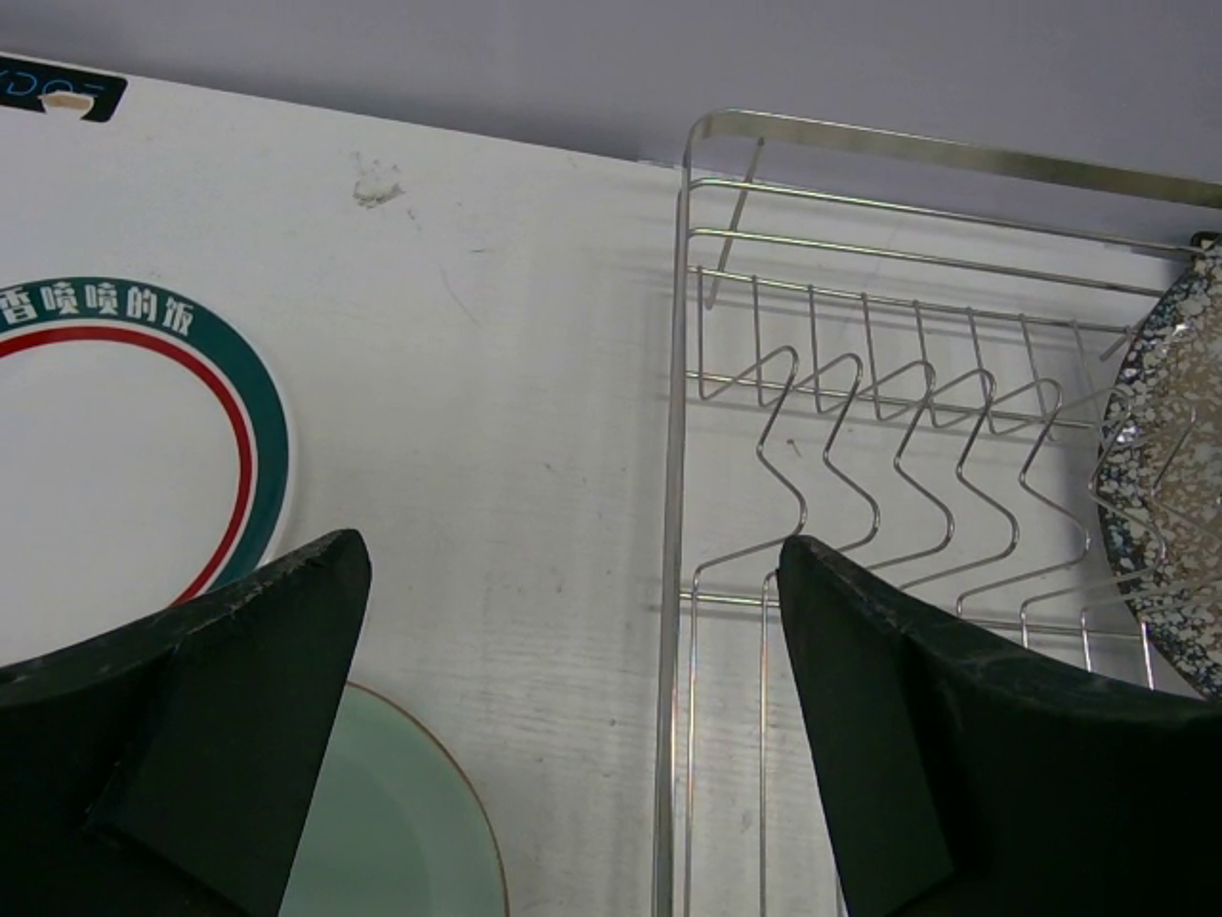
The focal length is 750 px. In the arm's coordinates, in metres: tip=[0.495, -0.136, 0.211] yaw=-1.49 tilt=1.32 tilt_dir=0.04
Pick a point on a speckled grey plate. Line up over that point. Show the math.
Speckled grey plate: pixel (1169, 383)
Going straight down, the gripper lands at: (520, 689)
Offset right in the image ≈ 0.299 m
Offset up in the image ≈ 0.138 m
Image right, in the arm's axes = (cos(yaw), sin(yaw)) = (cos(-1.49), sin(-1.49)) = (0.081, -0.997)
Image up, in the arm's axes = (-sin(yaw), cos(yaw)) = (0.997, 0.081)
Move = offset right · image right + offset up · image up = 0.299 · (0.081, -0.997) + 0.138 · (0.997, 0.081) = (0.162, -0.287) m
Target = tip + move = (0.495, -0.136) + (0.162, -0.287) = (0.657, -0.423) m
Length of the move = √(0.162² + (-0.287)²) = 0.330 m
Lined up before the move (within 0.02 m)? 0.330 ≥ 0.02, so no
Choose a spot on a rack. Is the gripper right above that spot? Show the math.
Rack: pixel (892, 371)
Going straight down, the gripper lands at: (520, 689)
Offset right in the image ≈ 0.193 m
Offset up in the image ≈ 0.171 m
Image right, in the arm's axes = (cos(yaw), sin(yaw)) = (cos(-1.49), sin(-1.49)) = (0.081, -0.997)
Image up, in the arm's axes = (-sin(yaw), cos(yaw)) = (0.997, 0.081)
Move = offset right · image right + offset up · image up = 0.193 · (0.081, -0.997) + 0.171 · (0.997, 0.081) = (0.186, -0.179) m
Target = tip + move = (0.495, -0.136) + (0.186, -0.179) = (0.681, -0.315) m
Length of the move = √(0.186² + (-0.179)²) = 0.258 m
Lined up (within 0.02 m)? 0.258 ≥ 0.02, so no
